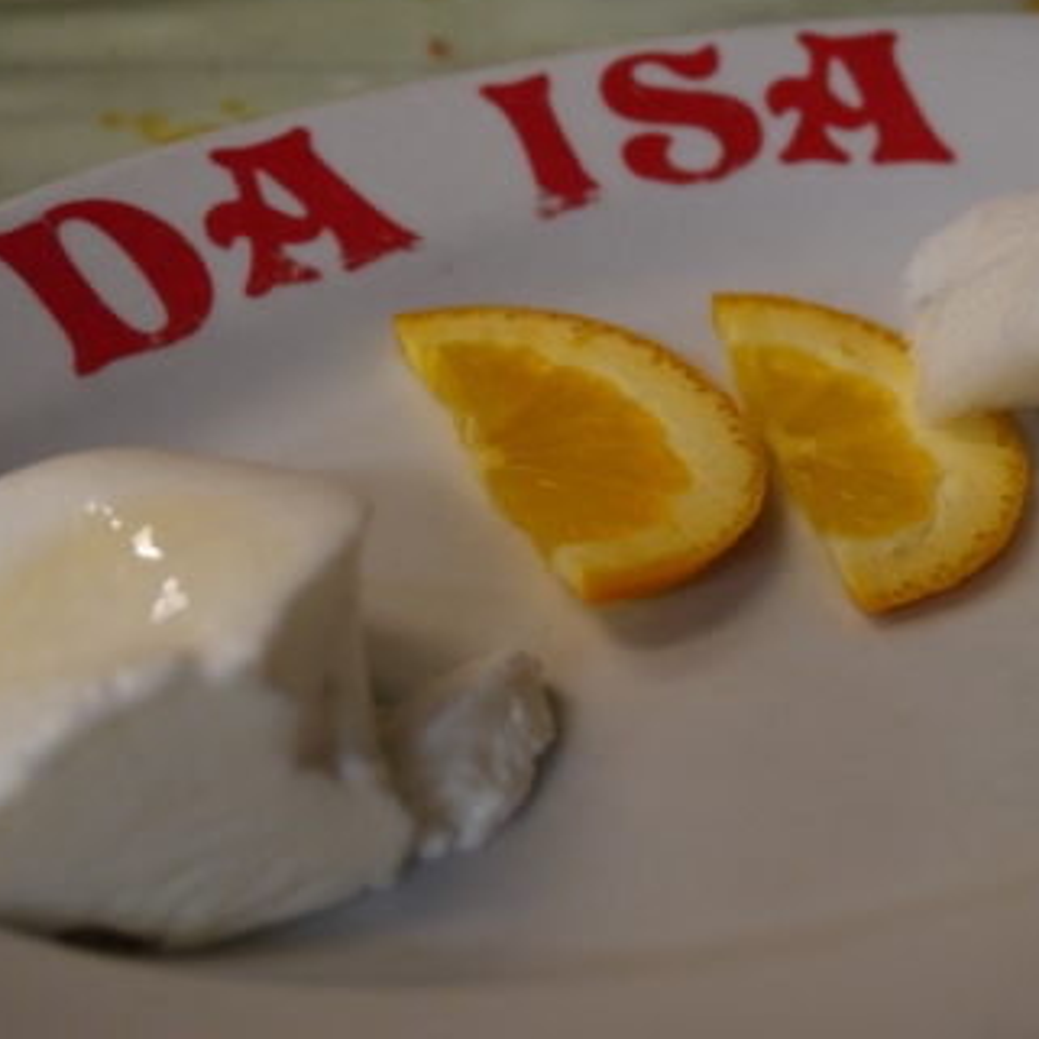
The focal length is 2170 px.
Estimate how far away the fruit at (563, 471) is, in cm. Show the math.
Edge pixels: (471, 306), (655, 592)
True size ≈ 5.2 cm
Apparent size = √((655 - 471)² + (592 - 306)²) = 340 px
Distance from the camera = focal length × true size / apparent size = 2170 × 5.2 / 340 = 33.2 cm
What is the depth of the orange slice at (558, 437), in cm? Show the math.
Edge pixels: (480, 306), (656, 592)
True size ≈ 5.1 cm
Apparent size = √((656 - 480)² + (592 - 306)²) = 336 px
Distance from the camera = focal length × true size / apparent size = 2170 × 5.1 / 336 = 32.9 cm
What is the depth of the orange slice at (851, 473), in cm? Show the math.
Edge pixels: (759, 294), (941, 593)
True size ≈ 5.4 cm
Apparent size = √((941 - 759)² + (593 - 294)²) = 350 px
Distance from the camera = focal length × true size / apparent size = 2170 × 5.4 / 350 = 33.5 cm
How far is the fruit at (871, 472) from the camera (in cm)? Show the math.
Edge pixels: (724, 292), (911, 603)
True size ≈ 5.6 cm
Apparent size = √((911 - 724)² + (603 - 292)²) = 363 px
Distance from the camera = focal length × true size / apparent size = 2170 × 5.6 / 363 = 33.5 cm
